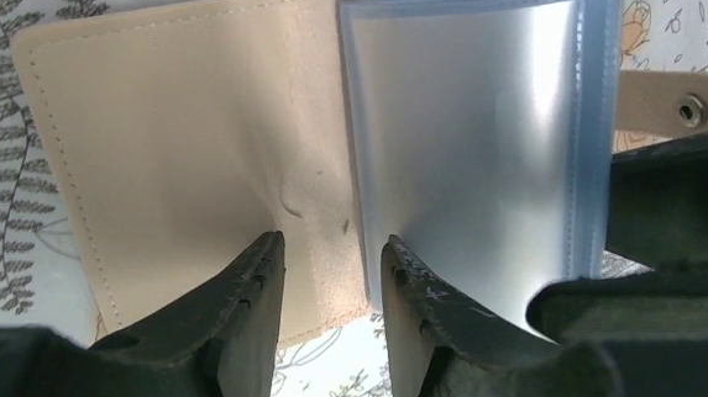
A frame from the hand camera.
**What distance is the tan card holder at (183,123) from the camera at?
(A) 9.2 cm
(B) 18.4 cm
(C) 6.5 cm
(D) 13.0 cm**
D

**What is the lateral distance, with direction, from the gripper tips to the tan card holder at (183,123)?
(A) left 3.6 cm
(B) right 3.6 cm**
A

